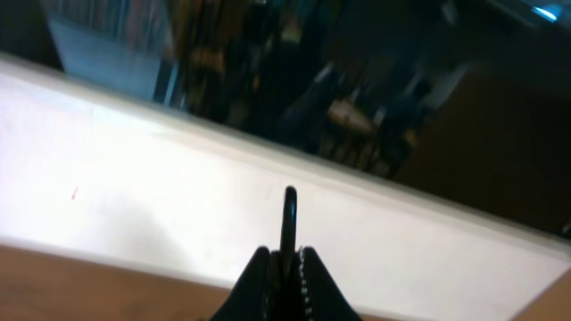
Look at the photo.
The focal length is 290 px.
Tell me how far into the scene the surface at <298, 167> sits, measured from the camera. [cm] Digits only. 59.8
Which of these is closer to the viewer: the surface at <530, 144> or the surface at <103, 289>? surface at <103, 289>
Can you tell me whether the surface at <529, 265> or the surface at <108, 175> is closer to the camera? surface at <108, 175>
Estimate how far from the lens the surface at <31, 15> is. [cm] Digits only. 50.3
Looking at this photo, what's the depth of the surface at <172, 185>? [cm] Digits only. 58.3
